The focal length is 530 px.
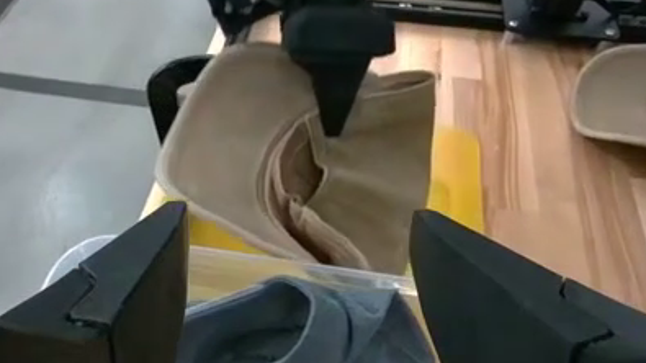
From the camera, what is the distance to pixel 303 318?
28.4 cm

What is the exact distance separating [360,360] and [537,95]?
1.380 feet

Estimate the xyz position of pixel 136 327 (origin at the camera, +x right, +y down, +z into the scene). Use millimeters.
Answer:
(-25, 20, 71)

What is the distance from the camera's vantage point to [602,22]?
659mm

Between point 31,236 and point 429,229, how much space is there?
162.4 cm

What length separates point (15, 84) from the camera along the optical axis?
1.834 meters

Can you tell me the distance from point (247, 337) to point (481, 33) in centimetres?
52.5

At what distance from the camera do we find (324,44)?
0.300 meters

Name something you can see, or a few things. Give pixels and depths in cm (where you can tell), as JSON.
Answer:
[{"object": "tan hat", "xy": [293, 164]}, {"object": "yellow bin", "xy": [455, 179], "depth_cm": 50.7}]

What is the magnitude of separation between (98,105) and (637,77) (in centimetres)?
164.4

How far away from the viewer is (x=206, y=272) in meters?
0.310

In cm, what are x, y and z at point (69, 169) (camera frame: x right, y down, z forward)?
(-80.6, -3.7, 161.3)

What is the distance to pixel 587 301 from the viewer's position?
7.4 cm

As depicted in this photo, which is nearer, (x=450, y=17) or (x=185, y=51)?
(x=450, y=17)

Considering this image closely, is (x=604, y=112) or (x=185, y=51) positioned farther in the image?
(x=185, y=51)

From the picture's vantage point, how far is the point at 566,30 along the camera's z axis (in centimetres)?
65.1

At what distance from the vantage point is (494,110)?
23.52 inches

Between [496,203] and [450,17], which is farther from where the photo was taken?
[450,17]
